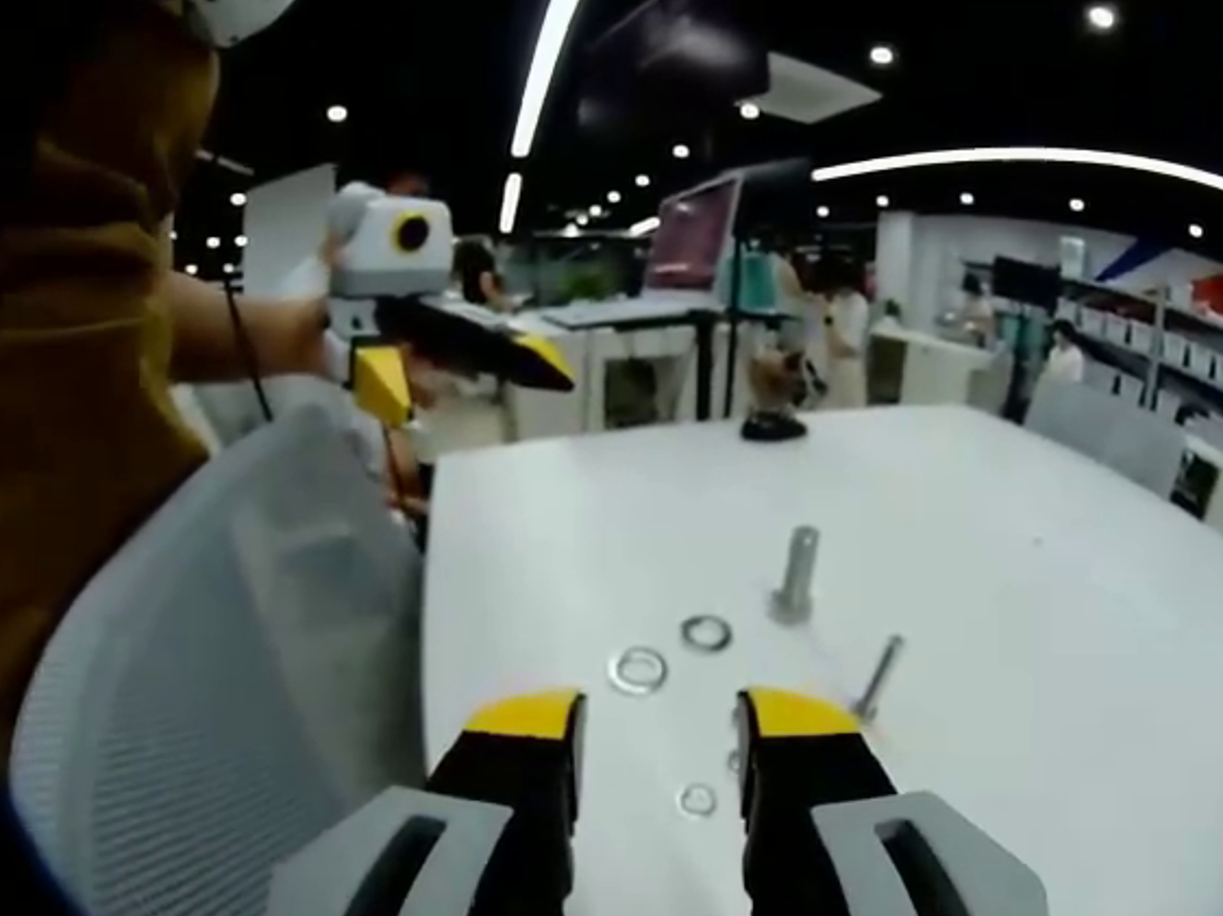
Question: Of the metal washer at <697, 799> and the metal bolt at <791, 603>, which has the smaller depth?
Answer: That's the metal washer.

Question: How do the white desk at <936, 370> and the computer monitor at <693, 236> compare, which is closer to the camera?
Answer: I'd say the computer monitor.

